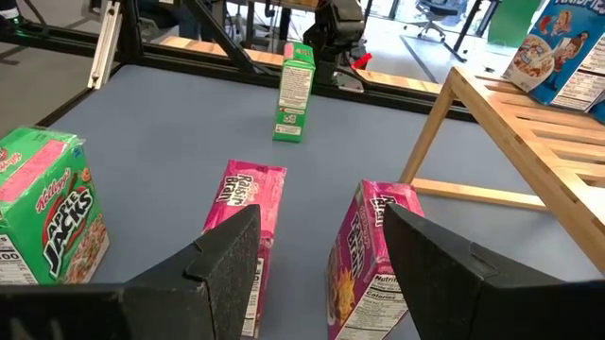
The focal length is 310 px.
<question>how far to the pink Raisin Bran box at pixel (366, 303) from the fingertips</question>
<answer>11cm</answer>
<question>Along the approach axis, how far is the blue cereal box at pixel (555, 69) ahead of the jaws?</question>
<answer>17cm</answer>
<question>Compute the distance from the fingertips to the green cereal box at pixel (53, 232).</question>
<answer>19cm</answer>
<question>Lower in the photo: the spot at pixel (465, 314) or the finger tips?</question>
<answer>the spot at pixel (465, 314)</answer>
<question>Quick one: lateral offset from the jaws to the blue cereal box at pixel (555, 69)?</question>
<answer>right: 20cm</answer>
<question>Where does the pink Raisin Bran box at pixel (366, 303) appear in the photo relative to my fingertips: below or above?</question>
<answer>below</answer>
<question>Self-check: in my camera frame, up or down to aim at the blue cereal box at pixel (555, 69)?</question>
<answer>up</answer>
